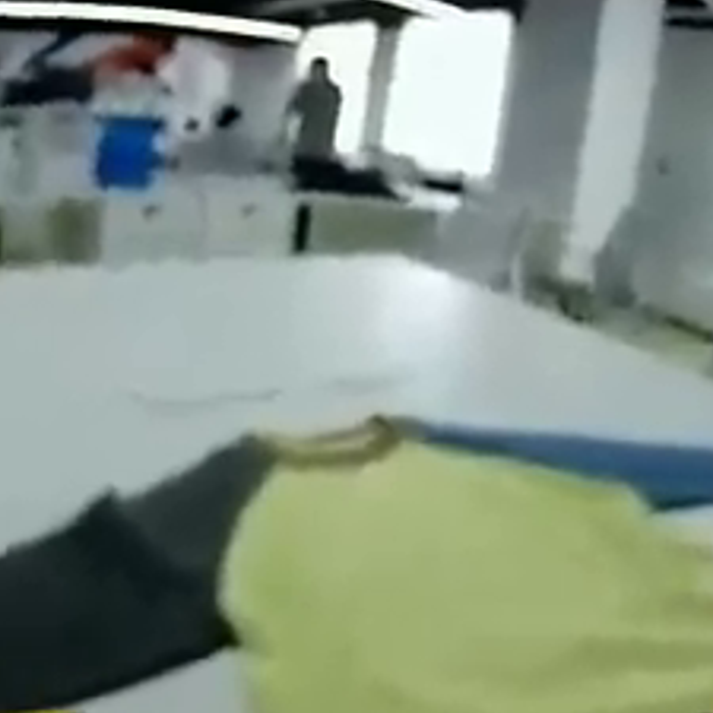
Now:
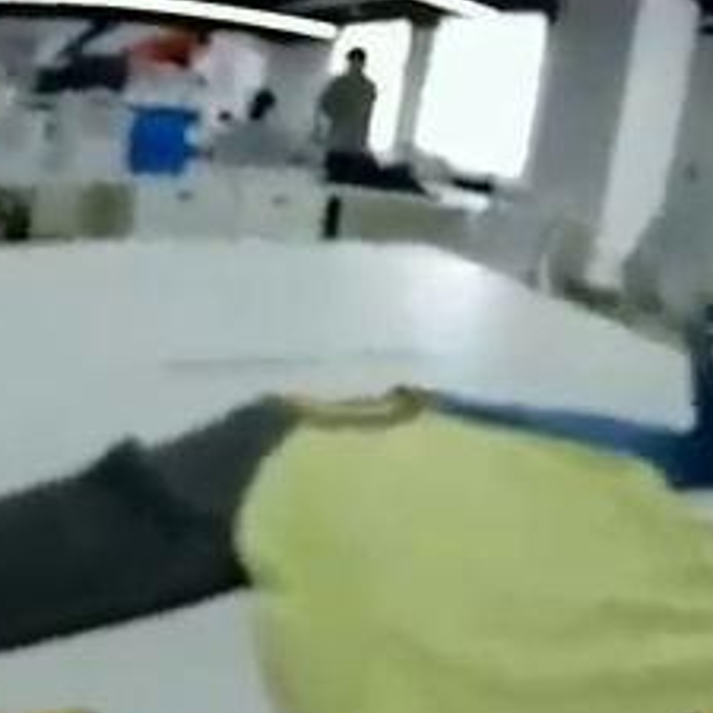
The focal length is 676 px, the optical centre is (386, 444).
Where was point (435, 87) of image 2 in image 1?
[401, 87]
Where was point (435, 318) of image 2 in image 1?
[408, 336]
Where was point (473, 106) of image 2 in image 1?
[440, 104]
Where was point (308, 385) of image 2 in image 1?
[285, 420]
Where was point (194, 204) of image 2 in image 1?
[162, 219]
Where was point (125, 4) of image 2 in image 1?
[88, 15]
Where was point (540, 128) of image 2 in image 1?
[507, 125]
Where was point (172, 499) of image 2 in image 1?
[152, 554]
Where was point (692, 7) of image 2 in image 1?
[658, 0]
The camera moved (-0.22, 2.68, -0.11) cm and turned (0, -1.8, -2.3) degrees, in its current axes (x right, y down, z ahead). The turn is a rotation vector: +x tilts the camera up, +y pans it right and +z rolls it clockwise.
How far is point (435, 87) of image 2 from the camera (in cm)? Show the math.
Same point in image 1: (401, 87)
Lens distortion: too large to triangulate
Depth by eye ≈ 552.4 cm
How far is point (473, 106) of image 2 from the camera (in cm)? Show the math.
Same point in image 1: (440, 104)
Lens distortion: too large to triangulate
Depth by eye ≈ 523.1 cm
